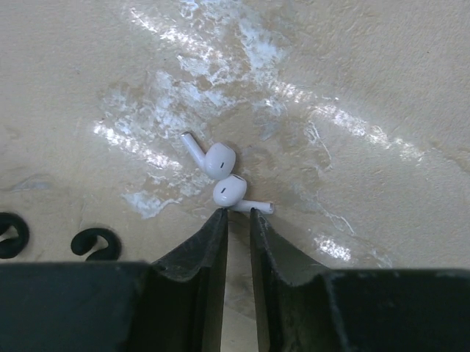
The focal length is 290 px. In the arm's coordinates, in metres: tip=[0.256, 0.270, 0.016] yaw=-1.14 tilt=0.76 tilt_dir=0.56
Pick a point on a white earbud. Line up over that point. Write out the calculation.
White earbud: at (217, 163)
Going straight down, the gripper lands at: (238, 214)
Offset right in the picture ≈ -0.008 m
Offset up in the picture ≈ 0.028 m
Picture right, in the arm's axes = (cos(yaw), sin(yaw)) = (cos(-1.14), sin(-1.14)) = (0.418, -0.909)
Picture up, in the arm's axes = (-sin(yaw), cos(yaw)) = (0.909, 0.418)
Move = offset right × picture right + offset up × picture up = -0.008 × (0.418, -0.909) + 0.028 × (0.909, 0.418) = (0.022, 0.019) m
Goal = tip + move = (0.256, 0.270) + (0.022, 0.019) = (0.278, 0.289) m
Length of the move = √(0.022² + 0.019²) = 0.029 m
Already lined up (within 0.02 m)? 0.029 ≥ 0.02, so no
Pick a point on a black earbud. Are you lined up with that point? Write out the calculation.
Black earbud: at (84, 241)
Going straight down, the gripper lands at: (238, 214)
Offset right in the picture ≈ -0.087 m
Offset up in the picture ≈ -0.017 m
Picture right, in the arm's axes = (cos(yaw), sin(yaw)) = (cos(-1.14), sin(-1.14)) = (0.418, -0.909)
Picture up, in the arm's axes = (-sin(yaw), cos(yaw)) = (0.909, 0.418)
Move = offset right × picture right + offset up × picture up = -0.087 × (0.418, -0.909) + (-0.017) × (0.909, 0.418) = (-0.052, 0.072) m
Goal = tip + move = (0.256, 0.270) + (-0.052, 0.072) = (0.204, 0.342) m
Length of the move = √((-0.052)² + 0.072²) = 0.089 m
Lined up (within 0.02 m)? 0.089 ≥ 0.02, so no
